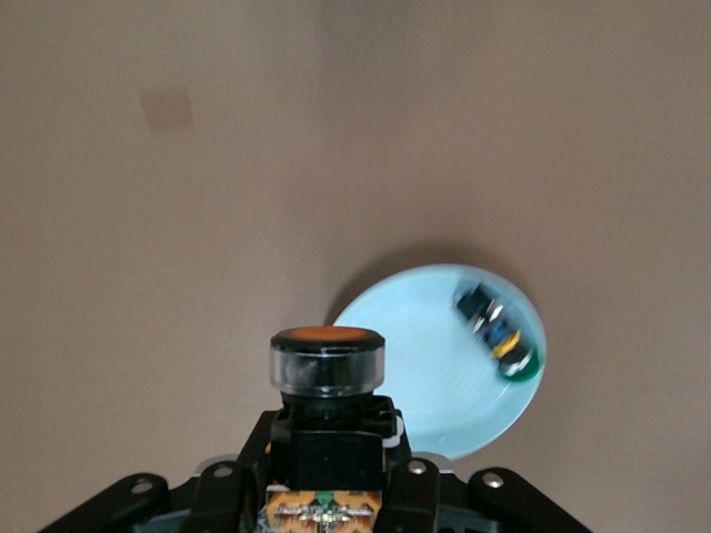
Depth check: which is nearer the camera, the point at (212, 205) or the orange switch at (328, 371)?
The orange switch at (328, 371)

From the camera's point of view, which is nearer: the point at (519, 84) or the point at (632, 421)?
The point at (519, 84)

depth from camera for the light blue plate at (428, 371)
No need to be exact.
36 centimetres

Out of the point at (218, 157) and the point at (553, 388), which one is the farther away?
The point at (553, 388)

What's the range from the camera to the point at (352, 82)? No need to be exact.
28 centimetres

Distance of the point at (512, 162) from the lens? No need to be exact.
30 centimetres

